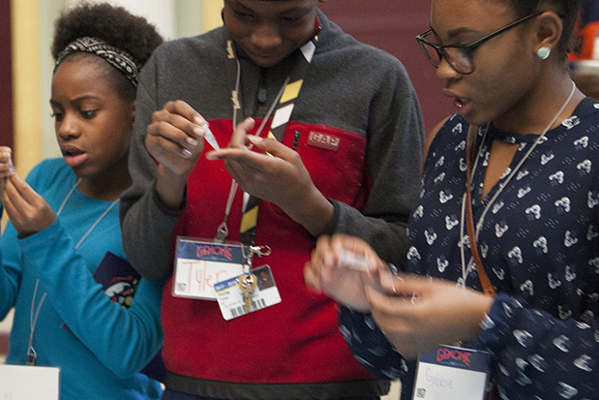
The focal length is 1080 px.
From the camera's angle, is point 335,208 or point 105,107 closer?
point 335,208

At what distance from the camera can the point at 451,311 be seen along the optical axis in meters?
1.36

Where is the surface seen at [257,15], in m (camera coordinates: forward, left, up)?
(1.84, 0.07, 0.31)

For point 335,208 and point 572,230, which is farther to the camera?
point 335,208

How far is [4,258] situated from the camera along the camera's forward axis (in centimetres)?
217

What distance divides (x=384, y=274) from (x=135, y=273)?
2.64ft

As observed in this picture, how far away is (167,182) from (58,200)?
46 cm

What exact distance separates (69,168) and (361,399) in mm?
820

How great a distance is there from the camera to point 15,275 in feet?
7.11

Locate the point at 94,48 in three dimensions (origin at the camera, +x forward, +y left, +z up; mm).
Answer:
(2193, 418, 308)

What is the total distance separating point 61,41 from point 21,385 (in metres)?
0.79

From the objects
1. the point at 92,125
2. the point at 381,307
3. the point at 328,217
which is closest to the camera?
the point at 381,307

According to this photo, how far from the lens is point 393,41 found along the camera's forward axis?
5.97 metres

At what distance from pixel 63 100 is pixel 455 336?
1070mm

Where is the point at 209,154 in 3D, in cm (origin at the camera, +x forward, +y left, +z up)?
(173, 15, 7)

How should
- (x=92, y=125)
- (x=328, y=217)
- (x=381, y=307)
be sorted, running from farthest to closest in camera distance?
(x=92, y=125), (x=328, y=217), (x=381, y=307)

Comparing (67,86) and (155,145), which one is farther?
(67,86)

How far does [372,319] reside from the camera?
163cm

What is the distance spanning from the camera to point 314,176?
6.16 feet

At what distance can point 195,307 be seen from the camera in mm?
1884

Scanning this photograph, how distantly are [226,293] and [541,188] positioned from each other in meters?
0.57

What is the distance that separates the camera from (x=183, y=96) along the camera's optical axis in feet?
6.45

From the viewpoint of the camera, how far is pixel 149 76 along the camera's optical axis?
201 cm
